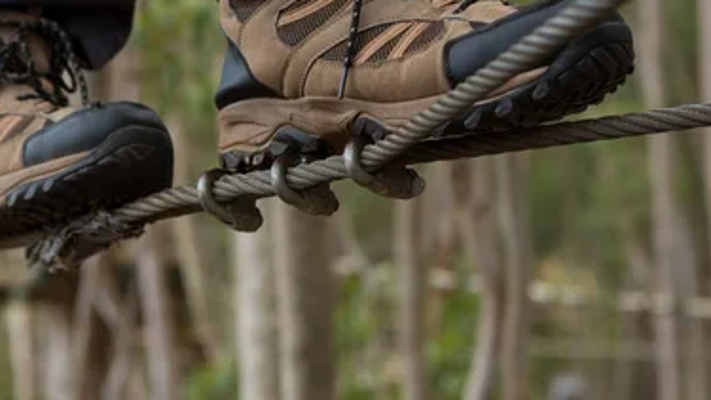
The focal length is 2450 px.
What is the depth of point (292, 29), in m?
1.696
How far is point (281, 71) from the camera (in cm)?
169.7
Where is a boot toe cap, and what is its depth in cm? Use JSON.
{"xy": [514, 31], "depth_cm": 154.8}
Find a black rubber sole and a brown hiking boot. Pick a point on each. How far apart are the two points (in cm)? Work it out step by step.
Black rubber sole: pixel (495, 112), depth ≈ 153.8 cm
Brown hiking boot: pixel (378, 35), depth ≈ 164.9 cm
Difference across the image ≈ 8.8 cm
Depth difference = 164.9 - 153.8 = 11.1 cm
Distance = √(difference across the image² + depth difference²) = √(8.8² + 11.1²) = 14.2 cm
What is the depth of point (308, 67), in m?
1.678
